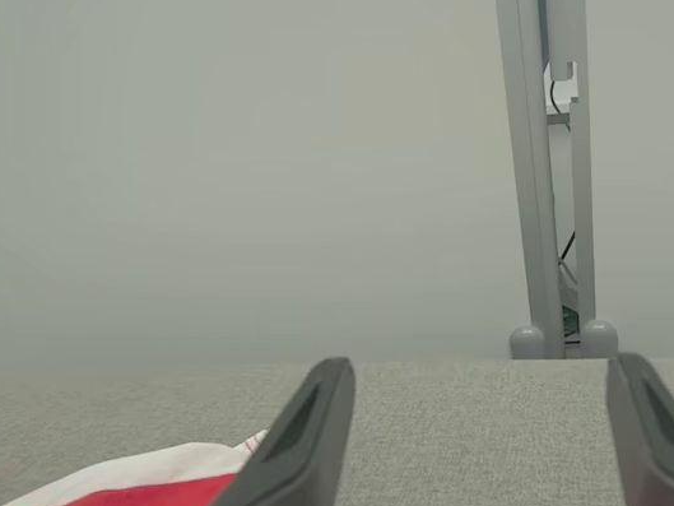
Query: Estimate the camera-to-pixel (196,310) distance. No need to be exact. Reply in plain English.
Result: Roughly 80 cm from the viewpoint.
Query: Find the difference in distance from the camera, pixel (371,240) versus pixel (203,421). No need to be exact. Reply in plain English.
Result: Pixel (371,240) is farther by 30 cm.
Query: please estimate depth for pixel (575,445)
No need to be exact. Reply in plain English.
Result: It's roughly 28 cm from the lens.
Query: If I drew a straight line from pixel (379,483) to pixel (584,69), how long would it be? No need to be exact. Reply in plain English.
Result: Looks like 44 cm.
